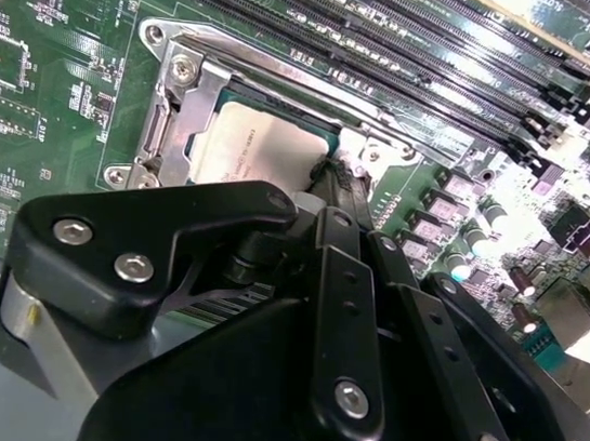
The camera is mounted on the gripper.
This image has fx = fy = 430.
<question>How much distance separates the camera from pixel (292, 322)? Tell me briefly.</question>
<answer>About 85 mm from the camera.</answer>
<question>how far away is pixel (343, 241) from pixel (292, 322)
Tell me briefly.</question>
<answer>Looks like 35 mm.</answer>
<question>Which would the camera see as farther away: pixel (369, 229) or pixel (60, 350)? Tell me briefly.</question>
<answer>pixel (369, 229)</answer>
<question>If I'm looking through this camera, how far away is pixel (343, 241)? Answer in a sentence.</question>
<answer>The depth is 113 mm.</answer>
<question>Tell me the distance from the viewpoint to pixel (372, 185). Answer in a sentence.</question>
<answer>I'd say 165 mm.</answer>
<question>What's the distance from my viewpoint to pixel (574, 30)? Tell me briefly.</question>
<answer>Close to 131 mm.</answer>
